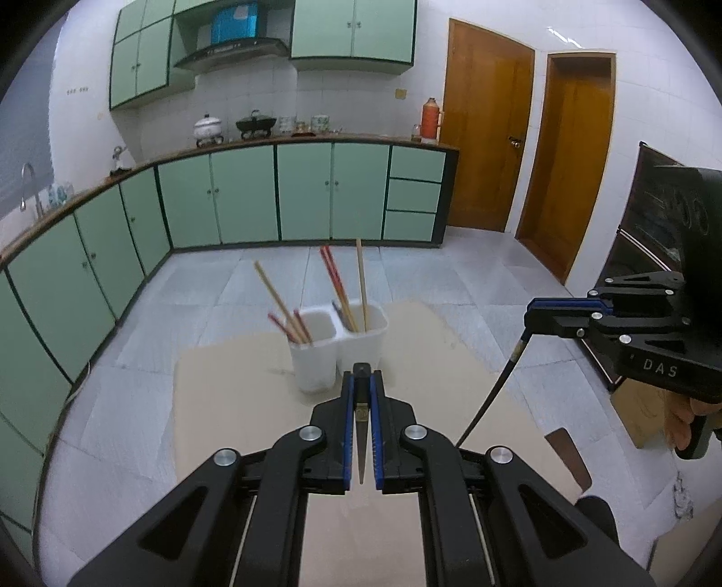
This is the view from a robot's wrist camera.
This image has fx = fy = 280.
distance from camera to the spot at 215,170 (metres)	1.50
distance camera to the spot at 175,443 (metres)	0.33
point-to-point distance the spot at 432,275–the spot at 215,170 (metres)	1.61
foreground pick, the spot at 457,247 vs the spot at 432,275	spot at 432,275
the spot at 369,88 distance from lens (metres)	1.67
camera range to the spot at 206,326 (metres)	1.26
